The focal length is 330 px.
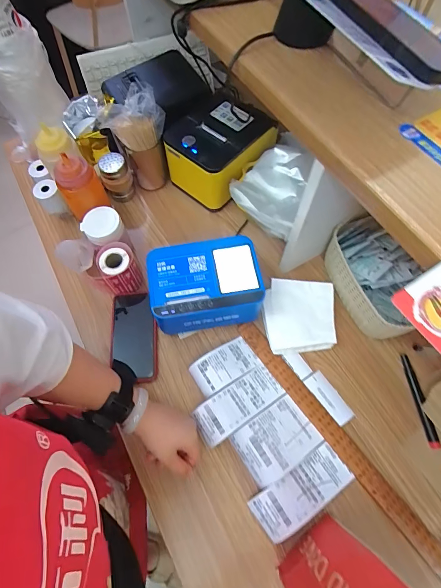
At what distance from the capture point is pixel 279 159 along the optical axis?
2.168 feet

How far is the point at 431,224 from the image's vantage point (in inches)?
11.90

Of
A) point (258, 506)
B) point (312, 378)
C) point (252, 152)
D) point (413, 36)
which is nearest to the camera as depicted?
point (413, 36)

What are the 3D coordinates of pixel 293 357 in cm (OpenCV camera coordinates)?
(11.5, 10.0, 54.6)

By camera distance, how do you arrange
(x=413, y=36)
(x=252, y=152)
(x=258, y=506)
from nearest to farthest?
(x=413, y=36) → (x=258, y=506) → (x=252, y=152)

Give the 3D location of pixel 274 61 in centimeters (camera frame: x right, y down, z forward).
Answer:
(6.8, -29.9, 42.2)

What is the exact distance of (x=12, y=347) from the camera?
0.975 ft

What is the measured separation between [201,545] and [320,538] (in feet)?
0.53

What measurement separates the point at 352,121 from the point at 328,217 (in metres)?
0.16

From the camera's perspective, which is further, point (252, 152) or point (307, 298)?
point (252, 152)

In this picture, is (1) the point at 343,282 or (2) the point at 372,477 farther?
(1) the point at 343,282

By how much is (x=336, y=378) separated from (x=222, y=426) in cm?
19.3

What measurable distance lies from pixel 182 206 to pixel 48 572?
2.142 ft

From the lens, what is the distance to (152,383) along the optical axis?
0.55m

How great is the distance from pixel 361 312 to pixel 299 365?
0.12m

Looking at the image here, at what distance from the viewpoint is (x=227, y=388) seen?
0.51 metres

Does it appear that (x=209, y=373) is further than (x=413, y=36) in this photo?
Yes

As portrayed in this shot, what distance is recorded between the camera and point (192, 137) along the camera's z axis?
2.113 ft

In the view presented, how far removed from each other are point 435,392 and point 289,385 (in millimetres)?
203

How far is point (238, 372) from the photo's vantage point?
530mm

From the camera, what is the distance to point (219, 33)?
0.56 metres

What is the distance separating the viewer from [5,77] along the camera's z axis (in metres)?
0.70

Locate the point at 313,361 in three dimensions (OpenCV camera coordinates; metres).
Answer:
(0.147, 0.107, 0.545)
